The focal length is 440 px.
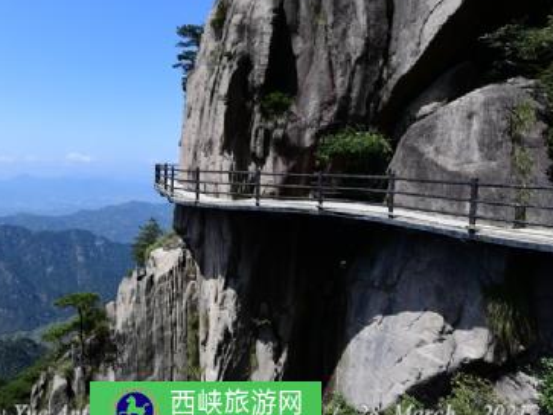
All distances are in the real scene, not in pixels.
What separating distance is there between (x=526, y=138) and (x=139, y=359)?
47.7 ft

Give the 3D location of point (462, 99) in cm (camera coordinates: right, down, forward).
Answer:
(491, -295, 1269)

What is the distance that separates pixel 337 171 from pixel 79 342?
1350 centimetres

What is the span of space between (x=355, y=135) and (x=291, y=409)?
852 centimetres

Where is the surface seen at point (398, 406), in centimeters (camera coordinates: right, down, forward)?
(278, 470, 1134)

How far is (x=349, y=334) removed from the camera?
13719mm

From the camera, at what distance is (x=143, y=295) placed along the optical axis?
1683 cm

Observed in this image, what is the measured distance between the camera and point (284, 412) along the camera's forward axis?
1284 cm

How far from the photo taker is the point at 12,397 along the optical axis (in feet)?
94.9

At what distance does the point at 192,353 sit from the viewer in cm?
1646

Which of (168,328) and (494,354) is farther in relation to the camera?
(168,328)

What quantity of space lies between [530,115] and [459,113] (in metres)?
1.56

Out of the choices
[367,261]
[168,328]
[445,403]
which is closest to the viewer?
[445,403]

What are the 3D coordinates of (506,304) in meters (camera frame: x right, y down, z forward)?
(5.04, 2.13, 10.97)

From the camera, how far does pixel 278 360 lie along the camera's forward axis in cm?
1549

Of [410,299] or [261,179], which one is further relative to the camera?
[261,179]

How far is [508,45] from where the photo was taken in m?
13.2

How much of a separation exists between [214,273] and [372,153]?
703 centimetres

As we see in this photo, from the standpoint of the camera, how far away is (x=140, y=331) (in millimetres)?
16741

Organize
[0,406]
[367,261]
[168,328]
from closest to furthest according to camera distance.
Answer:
1. [367,261]
2. [168,328]
3. [0,406]

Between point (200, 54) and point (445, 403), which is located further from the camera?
point (200, 54)

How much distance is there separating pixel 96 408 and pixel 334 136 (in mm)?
11952

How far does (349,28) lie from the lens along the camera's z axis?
49.5ft
